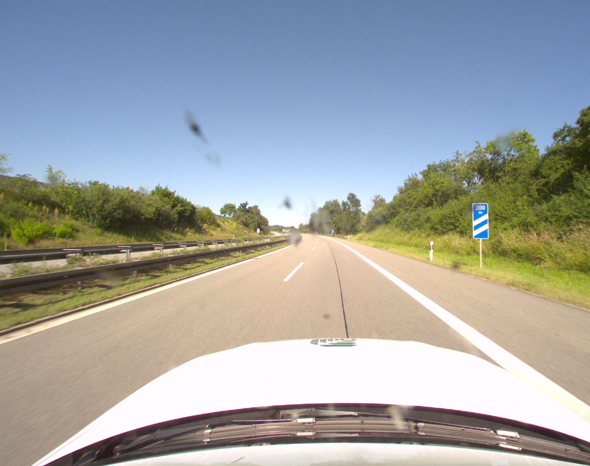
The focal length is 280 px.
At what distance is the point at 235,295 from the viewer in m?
7.44

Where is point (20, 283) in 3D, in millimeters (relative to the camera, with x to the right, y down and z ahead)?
(-5222, 973, 6186)

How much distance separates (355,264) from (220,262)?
22.2 ft

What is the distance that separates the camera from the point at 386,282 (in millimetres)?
8248

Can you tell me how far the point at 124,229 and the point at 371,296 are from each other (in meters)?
37.7

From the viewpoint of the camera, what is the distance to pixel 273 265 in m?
14.0

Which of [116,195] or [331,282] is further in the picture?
[116,195]

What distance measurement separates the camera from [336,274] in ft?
33.2

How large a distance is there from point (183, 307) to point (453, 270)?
9222 millimetres

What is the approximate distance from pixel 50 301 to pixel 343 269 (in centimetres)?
870

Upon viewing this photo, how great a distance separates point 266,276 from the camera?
1058cm

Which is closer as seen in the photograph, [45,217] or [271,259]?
[271,259]

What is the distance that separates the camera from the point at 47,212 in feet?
98.1

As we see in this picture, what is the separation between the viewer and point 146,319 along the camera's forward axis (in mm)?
5673

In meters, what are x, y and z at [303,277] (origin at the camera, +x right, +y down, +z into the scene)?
(0.37, 1.54, 10.01)

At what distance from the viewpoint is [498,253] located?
44.3ft

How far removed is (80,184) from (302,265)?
98.4 feet

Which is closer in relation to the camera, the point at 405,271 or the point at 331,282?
the point at 331,282

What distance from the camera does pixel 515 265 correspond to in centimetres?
1118

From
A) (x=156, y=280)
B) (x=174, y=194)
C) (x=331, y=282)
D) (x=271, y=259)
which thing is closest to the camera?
(x=331, y=282)

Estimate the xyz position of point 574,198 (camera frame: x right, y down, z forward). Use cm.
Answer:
(1246, -150, 1106)

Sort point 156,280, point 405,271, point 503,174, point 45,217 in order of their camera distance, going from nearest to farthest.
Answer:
1. point 156,280
2. point 405,271
3. point 503,174
4. point 45,217

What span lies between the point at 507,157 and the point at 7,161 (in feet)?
144
